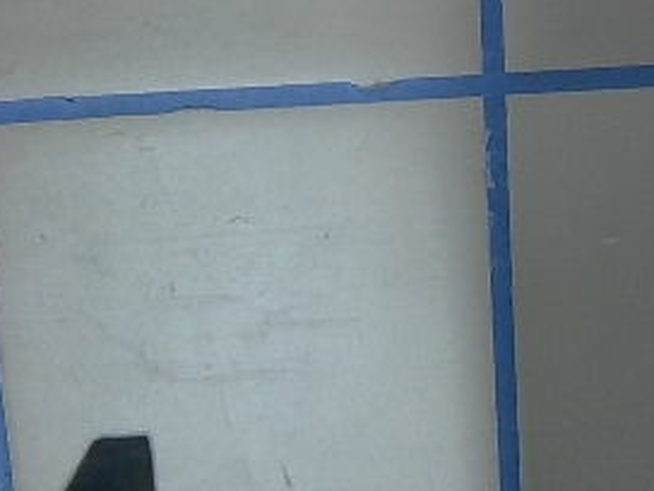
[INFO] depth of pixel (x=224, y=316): 515 mm.
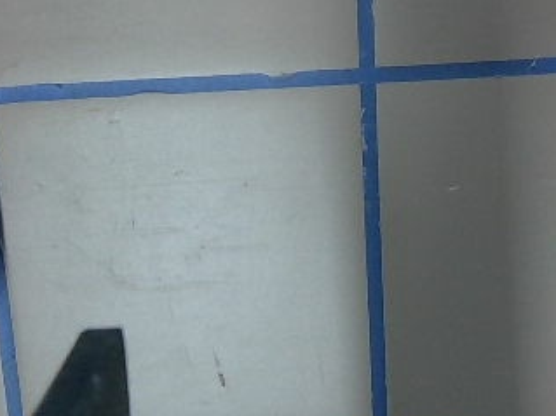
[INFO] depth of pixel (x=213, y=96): 490 mm.
